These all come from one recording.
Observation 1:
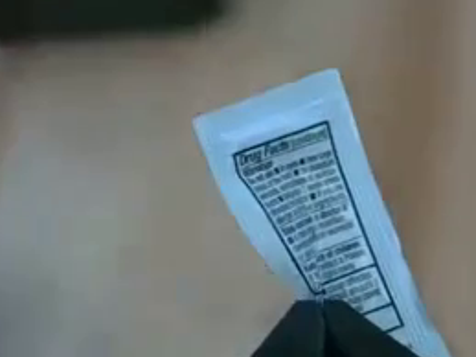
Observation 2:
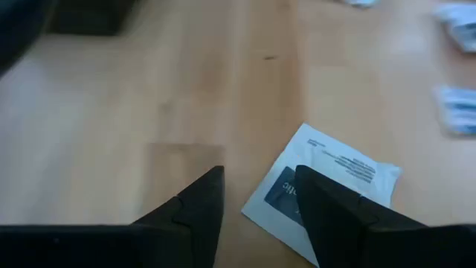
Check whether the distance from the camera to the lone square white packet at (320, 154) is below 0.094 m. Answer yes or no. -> no
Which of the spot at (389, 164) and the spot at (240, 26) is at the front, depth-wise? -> spot at (389, 164)
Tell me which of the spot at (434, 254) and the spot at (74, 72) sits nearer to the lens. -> spot at (434, 254)
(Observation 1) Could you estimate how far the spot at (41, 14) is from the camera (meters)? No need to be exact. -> 0.18
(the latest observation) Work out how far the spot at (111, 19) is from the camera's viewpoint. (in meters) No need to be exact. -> 0.16
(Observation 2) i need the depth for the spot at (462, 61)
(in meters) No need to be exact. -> 0.15
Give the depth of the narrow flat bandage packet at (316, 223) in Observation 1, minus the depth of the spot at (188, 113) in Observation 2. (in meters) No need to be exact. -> -0.02
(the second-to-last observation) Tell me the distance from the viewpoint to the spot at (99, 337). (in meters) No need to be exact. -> 0.15
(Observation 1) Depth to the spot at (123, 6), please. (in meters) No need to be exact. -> 0.17
